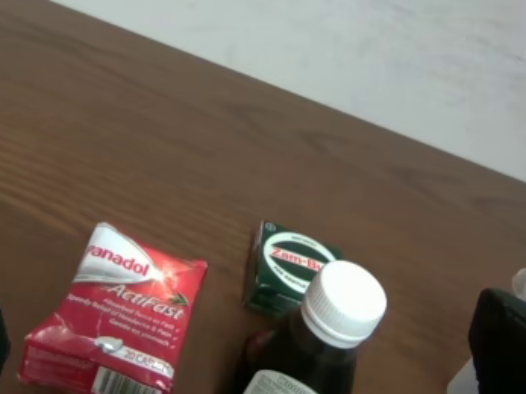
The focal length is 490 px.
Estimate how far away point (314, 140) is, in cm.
54.1
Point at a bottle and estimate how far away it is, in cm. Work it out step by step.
Location: (299, 359)
Edges: (270, 330), (355, 369)
Apparent size = sqrt((355 - 270)^2 + (369 - 330)^2) = 94 px
Actual size: about 3.9 cm
Depth = focal length * actual size / apparent size = 490 * 3.9 / 94 = 20.3 cm
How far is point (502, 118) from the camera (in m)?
0.604
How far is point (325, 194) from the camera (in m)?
0.459
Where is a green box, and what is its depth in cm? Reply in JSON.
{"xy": [288, 258], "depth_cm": 33.2}
